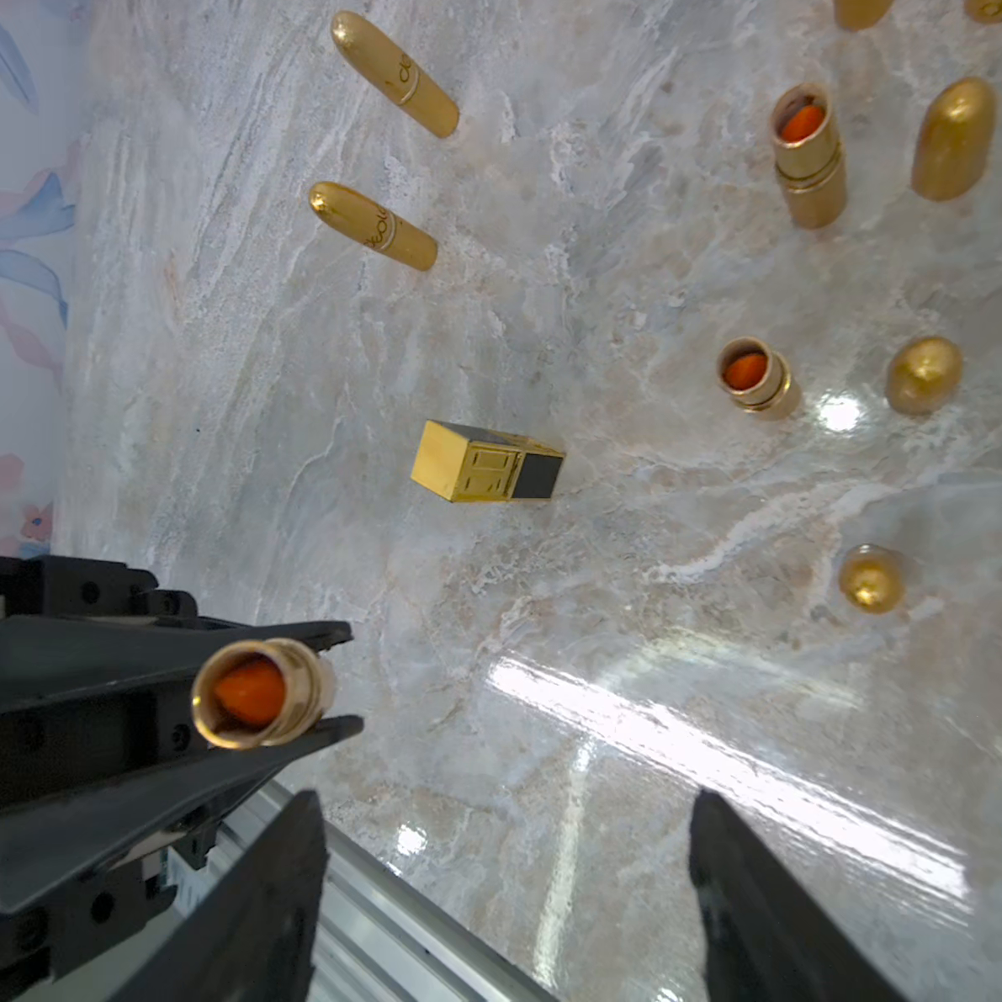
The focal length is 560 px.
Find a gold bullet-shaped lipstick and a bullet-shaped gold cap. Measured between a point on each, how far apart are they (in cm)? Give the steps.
Gold bullet-shaped lipstick: at (351, 214), depth ≈ 25.6 cm
Bullet-shaped gold cap: at (956, 130), depth ≈ 16.1 cm
Offset in the image plane ≈ 20.2 cm
Depth offset = 25.6 - 16.1 = 9.5 cm
Total distance = √(offset in the image plane² + depth offset²) = √(20.2² + 9.5²) = 22.3 cm
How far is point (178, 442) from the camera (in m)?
0.442
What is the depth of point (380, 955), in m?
0.324
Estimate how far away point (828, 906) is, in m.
0.206
